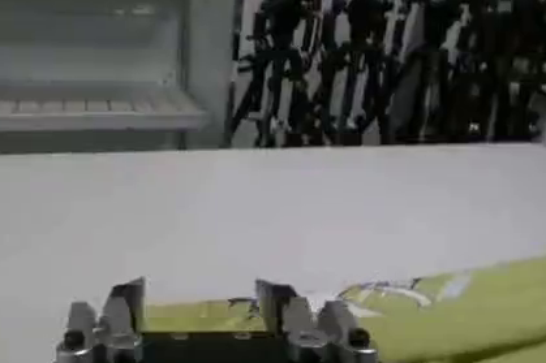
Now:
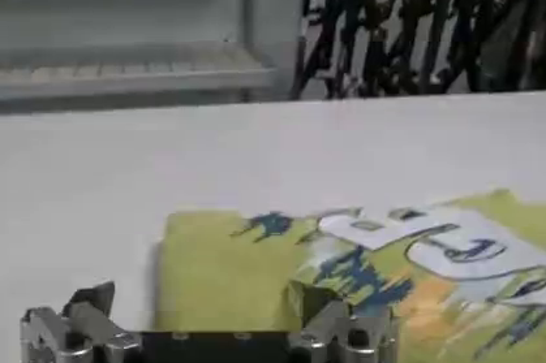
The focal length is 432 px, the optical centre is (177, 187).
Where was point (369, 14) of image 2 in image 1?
[293, 66]
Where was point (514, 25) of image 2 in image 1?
[413, 81]
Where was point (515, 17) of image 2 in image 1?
[414, 74]
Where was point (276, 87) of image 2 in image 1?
[211, 129]
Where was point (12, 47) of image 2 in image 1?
out of view
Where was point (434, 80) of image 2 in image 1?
[350, 125]
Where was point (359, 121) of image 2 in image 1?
[278, 170]
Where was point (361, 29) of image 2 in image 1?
[286, 79]
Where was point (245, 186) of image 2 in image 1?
[173, 233]
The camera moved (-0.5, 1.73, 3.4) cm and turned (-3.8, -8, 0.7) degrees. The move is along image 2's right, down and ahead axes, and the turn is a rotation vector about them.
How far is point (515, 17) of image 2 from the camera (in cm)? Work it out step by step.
Same point in image 1: (414, 74)
Lens distortion: small
Corrected for the turn = (414, 74) rotated by (3.8, 8, -0.7) degrees = (504, 27)
Parallax in x = 504 - 515 = -11 px
Pixels from centre = 504 - 177 = 327 px
Depth = (focal length * move right - pixels from centre * move ahead) / parallax = (432 * (-0.5) - 327 * 3.4) / (-11) = (-216 - 1111.8) / (-11) = -1327.8 / (-11) = 120.7 cm
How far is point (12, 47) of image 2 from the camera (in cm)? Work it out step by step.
Same point in image 1: out of view, so can't triangulate
Depth by eye: about 128.9 cm
